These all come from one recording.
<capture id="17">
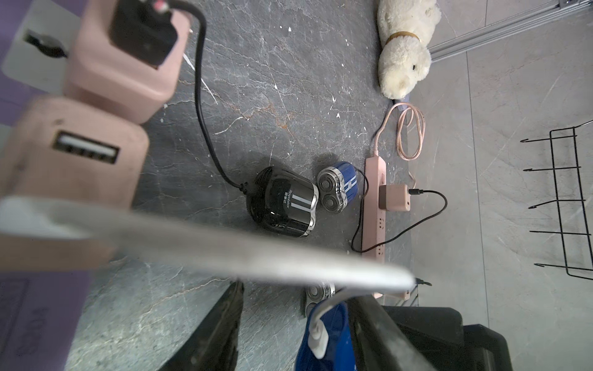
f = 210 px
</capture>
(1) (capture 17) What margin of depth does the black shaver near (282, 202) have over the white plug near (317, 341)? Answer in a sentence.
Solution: The distance from the camera to the black shaver near (282, 202) minus the distance to the white plug near (317, 341) comes out to 7.7 cm.
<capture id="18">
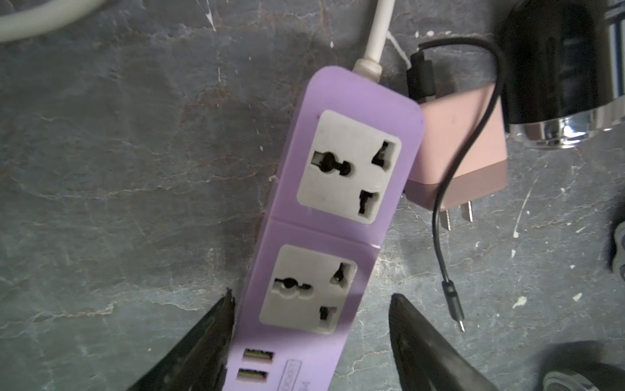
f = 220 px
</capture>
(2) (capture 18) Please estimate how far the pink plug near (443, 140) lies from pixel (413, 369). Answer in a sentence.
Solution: The real-world distance between the pink plug near (443, 140) and pixel (413, 369) is approximately 8.2 cm.
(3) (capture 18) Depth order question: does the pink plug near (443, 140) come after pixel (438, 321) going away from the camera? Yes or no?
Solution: no
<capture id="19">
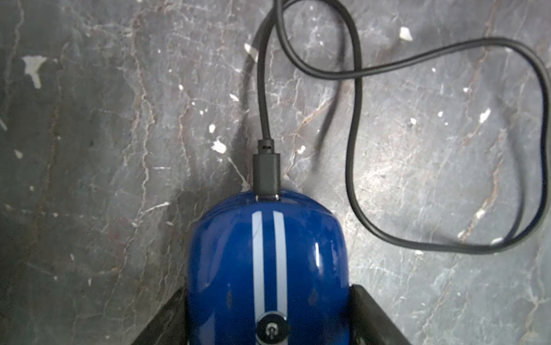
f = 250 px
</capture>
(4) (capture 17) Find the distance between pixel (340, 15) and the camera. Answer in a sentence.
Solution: Pixel (340, 15) has a depth from the camera of 35.4 cm.
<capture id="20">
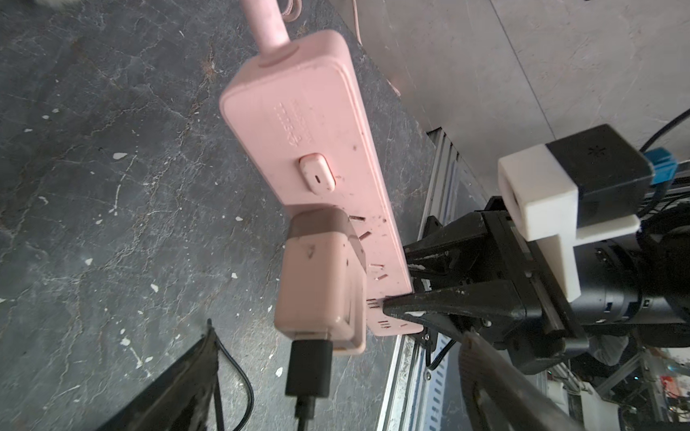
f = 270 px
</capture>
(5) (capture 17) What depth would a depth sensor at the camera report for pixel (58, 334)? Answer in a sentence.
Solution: The depth of pixel (58, 334) is 7.8 cm.
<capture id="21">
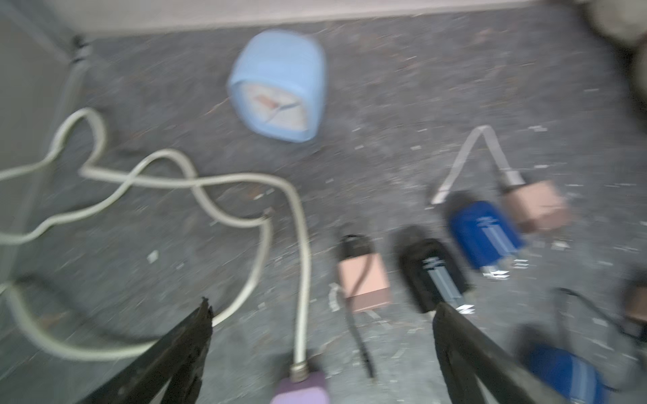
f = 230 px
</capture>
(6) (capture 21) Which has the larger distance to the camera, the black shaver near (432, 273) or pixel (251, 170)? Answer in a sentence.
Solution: Between the black shaver near (432, 273) and pixel (251, 170), the object deeper in the scene is pixel (251, 170).
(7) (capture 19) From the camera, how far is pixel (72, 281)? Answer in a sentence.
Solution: The depth at pixel (72, 281) is 10.0 cm.
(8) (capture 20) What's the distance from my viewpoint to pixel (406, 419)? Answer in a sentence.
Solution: From the look of it, pixel (406, 419) is 36.5 cm from the camera.
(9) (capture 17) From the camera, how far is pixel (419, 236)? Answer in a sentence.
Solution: Pixel (419, 236) has a depth from the camera of 71.2 cm.
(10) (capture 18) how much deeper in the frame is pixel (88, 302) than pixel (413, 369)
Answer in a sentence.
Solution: Behind pixel (413, 369), at a greater camera distance, sits pixel (88, 302), by 3.0 cm.
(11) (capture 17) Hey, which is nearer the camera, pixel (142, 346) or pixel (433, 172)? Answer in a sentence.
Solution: Looking at pixel (142, 346) and pixel (433, 172), the camera sits closer to pixel (142, 346).
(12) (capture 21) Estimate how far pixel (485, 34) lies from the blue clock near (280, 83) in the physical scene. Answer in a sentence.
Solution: Between the blue clock near (280, 83) and pixel (485, 34), the distance is 35.8 cm.
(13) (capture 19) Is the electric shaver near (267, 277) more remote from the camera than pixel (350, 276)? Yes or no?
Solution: no
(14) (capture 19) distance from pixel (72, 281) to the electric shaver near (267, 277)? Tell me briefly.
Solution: Straight-line distance, pixel (72, 281) to the electric shaver near (267, 277): 8.4 cm.
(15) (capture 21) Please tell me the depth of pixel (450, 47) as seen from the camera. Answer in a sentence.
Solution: The distance from the camera to pixel (450, 47) is 34.6 cm.
